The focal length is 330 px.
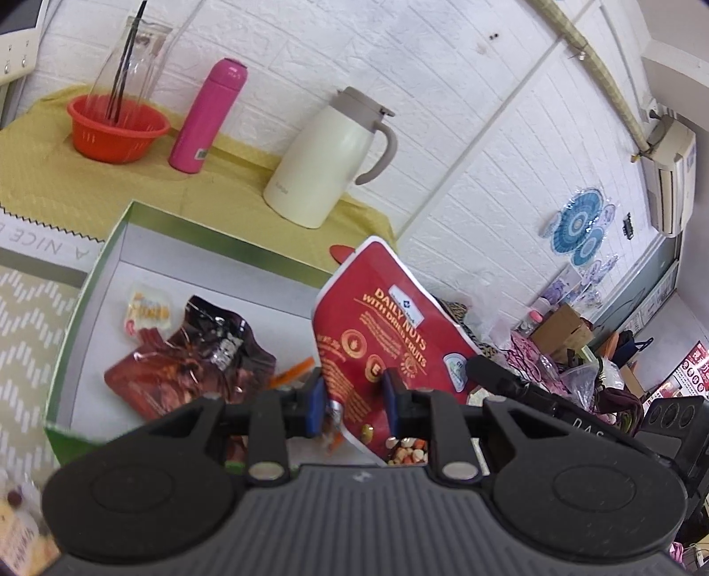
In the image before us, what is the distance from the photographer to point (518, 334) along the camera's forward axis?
4.398 ft

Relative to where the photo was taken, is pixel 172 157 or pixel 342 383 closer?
pixel 342 383

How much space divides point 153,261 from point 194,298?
7.0cm

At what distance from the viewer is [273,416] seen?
0.262 feet

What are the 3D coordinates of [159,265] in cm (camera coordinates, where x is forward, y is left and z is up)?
(27.1, 19.7, 2.8)

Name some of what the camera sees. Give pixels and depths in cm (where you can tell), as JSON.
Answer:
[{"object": "yellow-clothed counter", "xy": [40, 177]}, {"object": "box", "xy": [111, 247], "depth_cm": 19.3}, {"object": "nut bag", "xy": [390, 318], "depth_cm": 18.0}]

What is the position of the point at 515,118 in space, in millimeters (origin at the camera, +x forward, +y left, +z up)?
(700, -385, 452)

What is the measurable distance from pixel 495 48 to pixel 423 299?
0.71 meters

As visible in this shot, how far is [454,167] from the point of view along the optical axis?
75.6 cm

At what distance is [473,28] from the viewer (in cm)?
50.8

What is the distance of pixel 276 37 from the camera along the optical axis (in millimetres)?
434

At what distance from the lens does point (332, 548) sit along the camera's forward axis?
0.04 meters

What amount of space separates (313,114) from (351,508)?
648mm

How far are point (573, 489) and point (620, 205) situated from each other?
5.359 ft

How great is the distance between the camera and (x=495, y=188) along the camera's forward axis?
0.84 meters

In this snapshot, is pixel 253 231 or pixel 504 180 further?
pixel 504 180

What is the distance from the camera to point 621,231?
1.29 metres

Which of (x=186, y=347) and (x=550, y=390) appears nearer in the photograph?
(x=186, y=347)
